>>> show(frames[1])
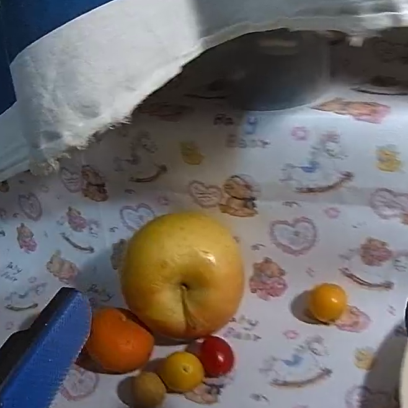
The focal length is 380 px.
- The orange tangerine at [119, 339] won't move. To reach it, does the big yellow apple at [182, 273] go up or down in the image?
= down
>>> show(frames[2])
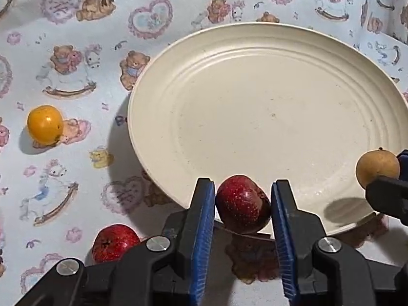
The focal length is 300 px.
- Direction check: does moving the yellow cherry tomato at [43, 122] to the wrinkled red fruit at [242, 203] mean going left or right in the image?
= right
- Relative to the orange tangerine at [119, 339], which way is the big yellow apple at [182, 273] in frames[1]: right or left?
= right
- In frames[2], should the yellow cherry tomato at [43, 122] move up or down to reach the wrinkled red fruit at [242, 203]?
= down
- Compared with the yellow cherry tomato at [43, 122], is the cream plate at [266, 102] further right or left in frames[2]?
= right
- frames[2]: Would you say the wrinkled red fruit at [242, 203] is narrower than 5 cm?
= Yes
